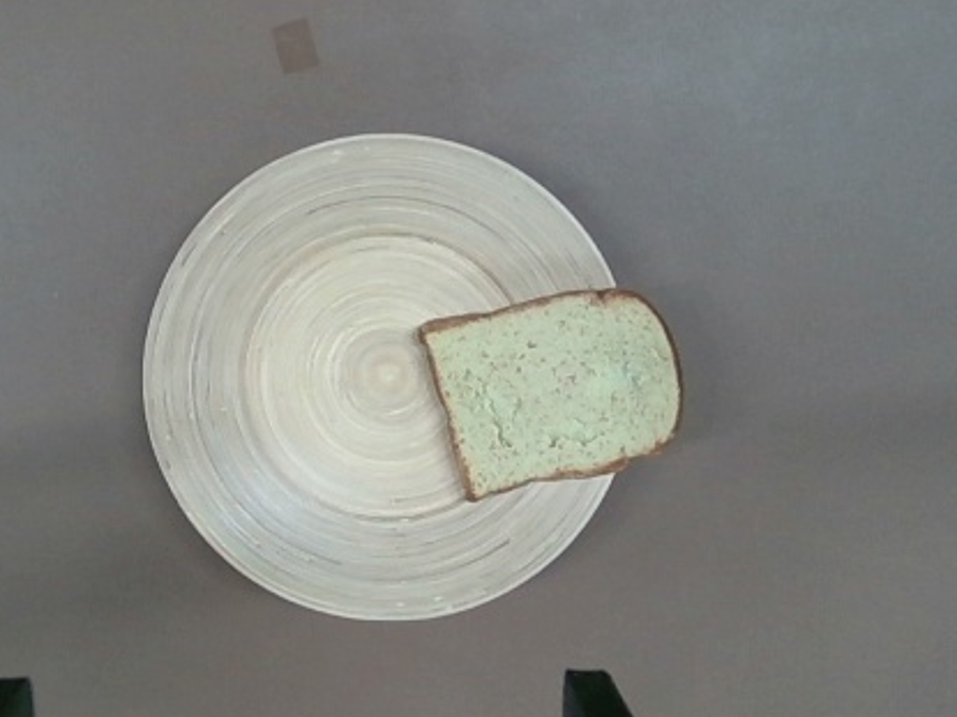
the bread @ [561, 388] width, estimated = 5 inches.
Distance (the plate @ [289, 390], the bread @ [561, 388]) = 7 inches.
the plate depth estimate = 23 inches.
